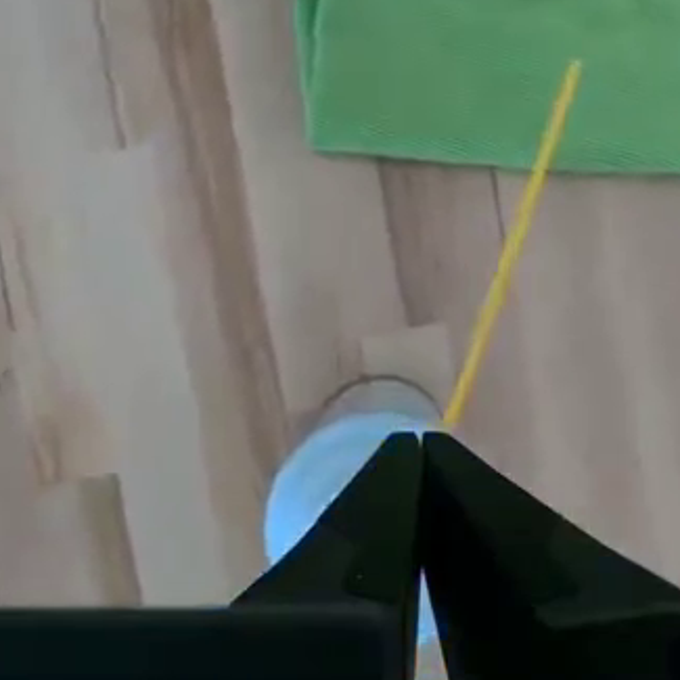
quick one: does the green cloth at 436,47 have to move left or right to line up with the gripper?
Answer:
left
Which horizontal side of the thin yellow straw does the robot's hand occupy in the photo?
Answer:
left
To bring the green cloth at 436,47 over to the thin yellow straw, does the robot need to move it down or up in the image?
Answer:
down
